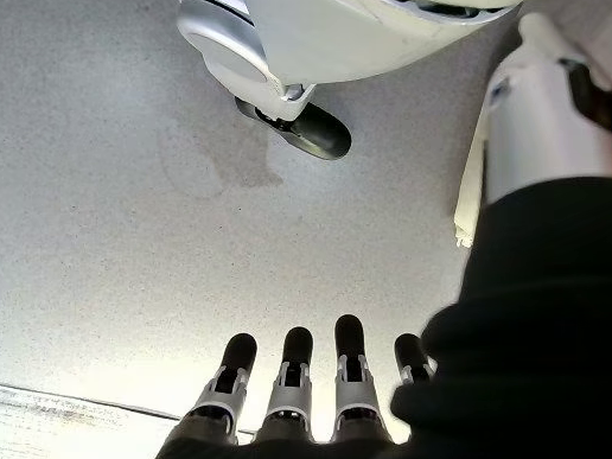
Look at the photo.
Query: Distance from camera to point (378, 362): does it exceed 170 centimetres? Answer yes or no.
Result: No
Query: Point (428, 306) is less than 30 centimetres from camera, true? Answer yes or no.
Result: No
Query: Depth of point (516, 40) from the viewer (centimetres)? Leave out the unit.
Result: 58.5
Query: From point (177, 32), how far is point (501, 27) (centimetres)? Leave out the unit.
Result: 50.2
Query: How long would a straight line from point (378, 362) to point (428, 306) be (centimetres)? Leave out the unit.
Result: 15.3
